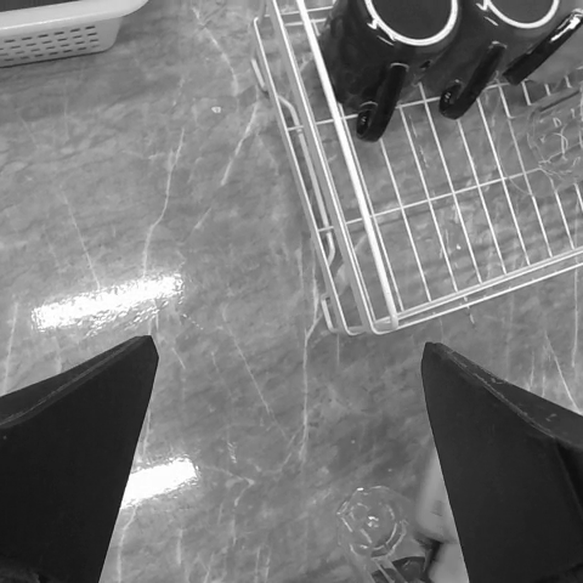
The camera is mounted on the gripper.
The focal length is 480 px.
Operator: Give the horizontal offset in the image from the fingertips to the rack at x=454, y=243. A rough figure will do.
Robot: Right 6 inches
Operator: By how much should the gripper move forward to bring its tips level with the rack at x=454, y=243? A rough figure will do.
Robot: 10 inches
